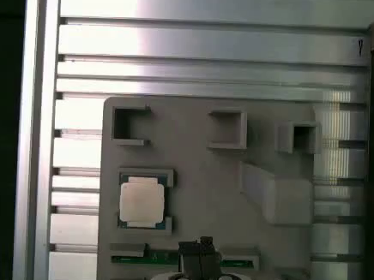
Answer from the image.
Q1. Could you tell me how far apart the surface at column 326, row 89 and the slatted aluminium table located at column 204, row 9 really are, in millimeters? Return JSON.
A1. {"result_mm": 154}

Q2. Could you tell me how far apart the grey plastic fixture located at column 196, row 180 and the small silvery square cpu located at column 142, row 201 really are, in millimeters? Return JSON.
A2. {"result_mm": 59}

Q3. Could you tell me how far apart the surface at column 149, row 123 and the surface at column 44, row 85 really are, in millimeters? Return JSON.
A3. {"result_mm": 118}

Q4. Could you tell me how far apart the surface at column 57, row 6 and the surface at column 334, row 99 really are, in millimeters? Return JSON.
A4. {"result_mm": 309}

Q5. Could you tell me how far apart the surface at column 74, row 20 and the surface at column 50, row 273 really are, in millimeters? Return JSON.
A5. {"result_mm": 270}

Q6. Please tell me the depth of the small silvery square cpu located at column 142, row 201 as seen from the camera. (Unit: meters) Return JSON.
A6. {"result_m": 0.34}

